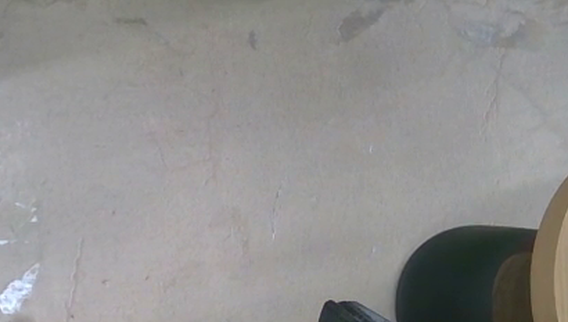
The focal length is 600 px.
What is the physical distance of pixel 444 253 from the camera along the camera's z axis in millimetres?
315

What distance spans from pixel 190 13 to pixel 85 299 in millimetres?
171

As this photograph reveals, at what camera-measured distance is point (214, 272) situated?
311mm

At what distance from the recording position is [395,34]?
0.377 metres

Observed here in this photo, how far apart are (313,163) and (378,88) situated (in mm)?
62

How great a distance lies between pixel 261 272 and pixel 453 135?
141 millimetres

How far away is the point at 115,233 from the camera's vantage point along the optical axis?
0.302m

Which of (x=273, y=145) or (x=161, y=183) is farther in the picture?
(x=273, y=145)

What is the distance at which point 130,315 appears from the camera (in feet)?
0.963

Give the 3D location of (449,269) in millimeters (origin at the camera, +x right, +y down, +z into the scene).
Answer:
(79, 53, 301)

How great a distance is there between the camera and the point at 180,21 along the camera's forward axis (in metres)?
0.343

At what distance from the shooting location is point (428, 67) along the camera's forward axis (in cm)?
37.7

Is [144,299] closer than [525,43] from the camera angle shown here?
Yes

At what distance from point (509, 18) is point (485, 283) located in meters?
0.196

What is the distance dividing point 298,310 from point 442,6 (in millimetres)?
206

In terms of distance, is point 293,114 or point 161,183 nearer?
point 161,183

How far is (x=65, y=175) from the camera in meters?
0.303

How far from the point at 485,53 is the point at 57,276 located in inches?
11.16

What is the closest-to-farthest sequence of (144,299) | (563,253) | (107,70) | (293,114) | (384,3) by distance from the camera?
(563,253)
(144,299)
(107,70)
(293,114)
(384,3)

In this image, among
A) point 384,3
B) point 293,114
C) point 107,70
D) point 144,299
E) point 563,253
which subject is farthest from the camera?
point 384,3

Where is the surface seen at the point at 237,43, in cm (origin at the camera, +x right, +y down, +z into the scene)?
(-2.8, -6.7, 34.8)

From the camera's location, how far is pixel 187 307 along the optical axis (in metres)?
0.303

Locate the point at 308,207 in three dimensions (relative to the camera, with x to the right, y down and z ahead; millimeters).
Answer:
(12, 26, 334)
